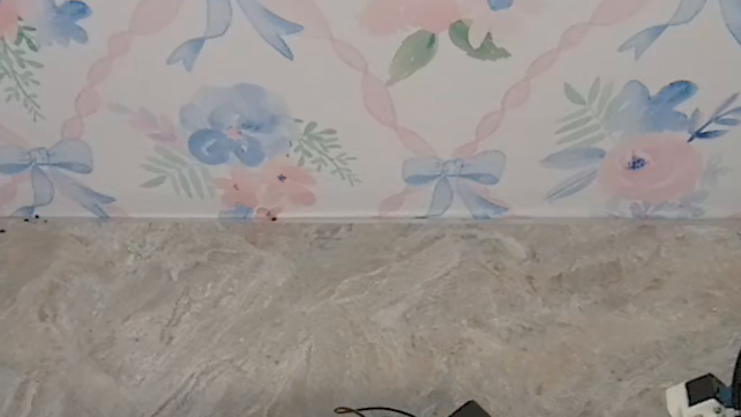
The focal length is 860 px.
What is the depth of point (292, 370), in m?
1.08
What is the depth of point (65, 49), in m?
1.05
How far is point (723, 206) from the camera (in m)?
1.25
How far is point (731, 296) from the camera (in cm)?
116.0
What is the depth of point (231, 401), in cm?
105.4
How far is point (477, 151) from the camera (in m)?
1.19
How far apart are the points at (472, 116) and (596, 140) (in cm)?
17.5
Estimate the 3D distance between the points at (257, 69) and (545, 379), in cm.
53.0
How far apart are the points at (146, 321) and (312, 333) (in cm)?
21.9
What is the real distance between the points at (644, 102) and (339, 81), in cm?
39.9
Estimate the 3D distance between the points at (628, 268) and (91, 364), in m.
0.73
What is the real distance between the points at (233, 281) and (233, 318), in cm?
6.4
